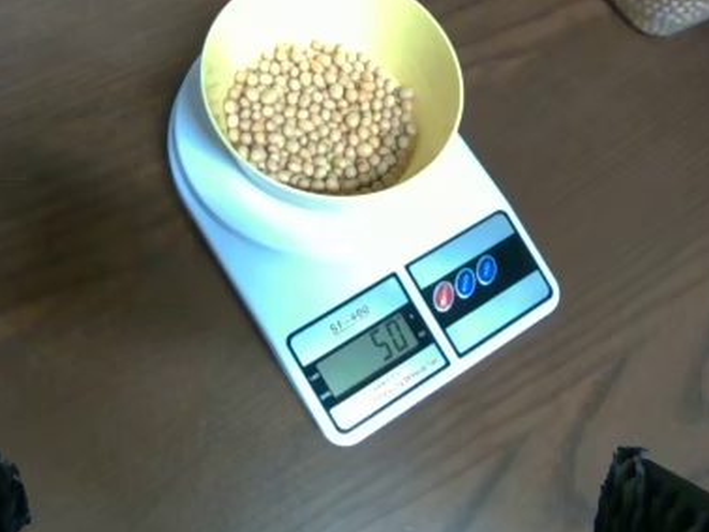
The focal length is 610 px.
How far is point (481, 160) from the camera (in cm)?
36.6
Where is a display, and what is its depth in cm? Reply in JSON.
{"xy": [389, 339], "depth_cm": 30.8}
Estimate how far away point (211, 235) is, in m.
0.308
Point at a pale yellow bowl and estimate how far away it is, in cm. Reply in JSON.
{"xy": [308, 4], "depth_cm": 30.1}
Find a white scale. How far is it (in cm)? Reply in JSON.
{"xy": [389, 285], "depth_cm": 31.3}
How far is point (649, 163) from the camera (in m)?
0.382
